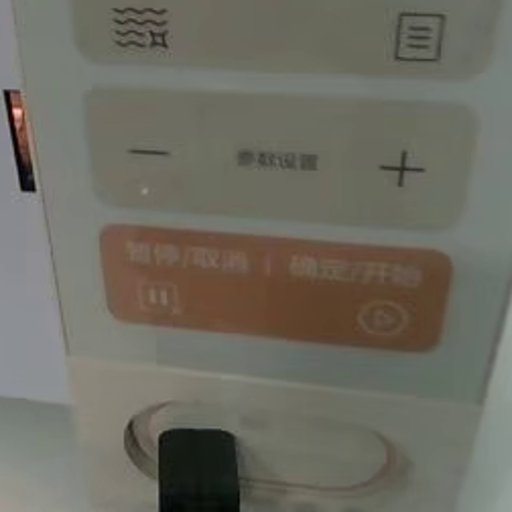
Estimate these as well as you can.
Measure the orange key at [277, 285] to the oval button at [320, 456], straight line.
Somewhere around 1.8 in.
Which of the orange key at [277, 285] or the oval button at [320, 456] is the shorter distance from the camera?
The orange key, it seems.
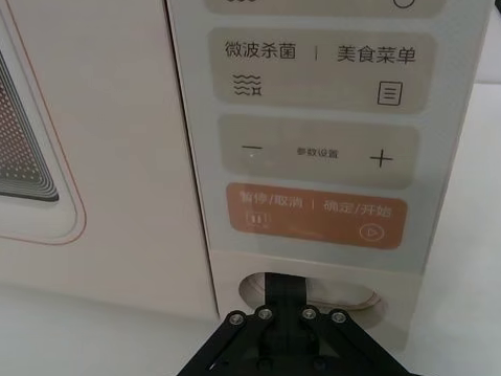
Measure the oval button at [359, 293] to the orange key at [310, 216], straight line.
Somewhere around 1.7 in.
